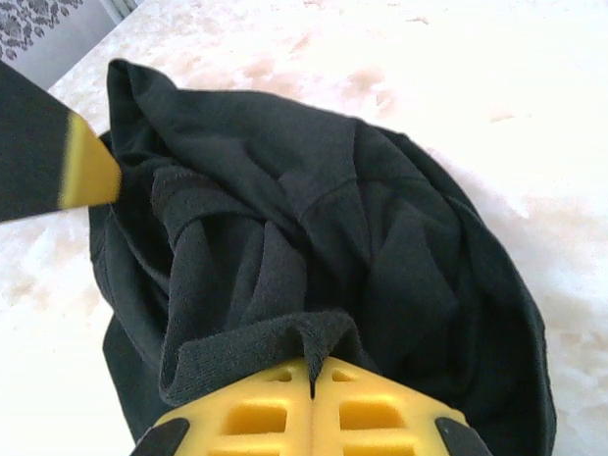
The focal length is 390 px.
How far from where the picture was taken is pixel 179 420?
2.49 inches

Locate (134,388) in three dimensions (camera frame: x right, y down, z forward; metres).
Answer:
(-0.096, 0.092, 0.218)

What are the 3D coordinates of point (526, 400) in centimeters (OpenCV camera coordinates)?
(9.1, 7.1, 15.4)

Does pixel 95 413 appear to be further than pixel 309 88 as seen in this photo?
No

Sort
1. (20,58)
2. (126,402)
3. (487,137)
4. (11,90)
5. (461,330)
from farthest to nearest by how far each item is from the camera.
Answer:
(20,58) > (487,137) > (126,402) > (461,330) > (11,90)

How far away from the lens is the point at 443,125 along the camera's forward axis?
305 millimetres

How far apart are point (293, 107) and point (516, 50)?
23.6 centimetres

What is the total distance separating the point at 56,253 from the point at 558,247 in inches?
15.46

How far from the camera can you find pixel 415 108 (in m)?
0.325

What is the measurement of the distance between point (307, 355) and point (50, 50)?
0.749 meters

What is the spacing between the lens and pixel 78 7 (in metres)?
0.652

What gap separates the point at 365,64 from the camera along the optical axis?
0.381 meters

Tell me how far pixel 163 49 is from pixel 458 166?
44.8 centimetres

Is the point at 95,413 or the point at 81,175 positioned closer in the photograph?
the point at 81,175

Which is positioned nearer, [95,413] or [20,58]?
[95,413]

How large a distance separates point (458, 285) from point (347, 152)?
80 millimetres

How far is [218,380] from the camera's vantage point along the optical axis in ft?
0.283

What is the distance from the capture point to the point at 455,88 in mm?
326

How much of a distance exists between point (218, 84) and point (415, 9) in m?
0.231

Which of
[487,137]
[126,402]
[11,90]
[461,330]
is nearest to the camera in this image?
[11,90]

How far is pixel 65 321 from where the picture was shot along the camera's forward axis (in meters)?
0.296

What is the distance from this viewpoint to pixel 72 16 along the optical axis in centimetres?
64.5

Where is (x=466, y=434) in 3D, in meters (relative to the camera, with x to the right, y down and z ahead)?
(0.025, 0.032, 0.059)
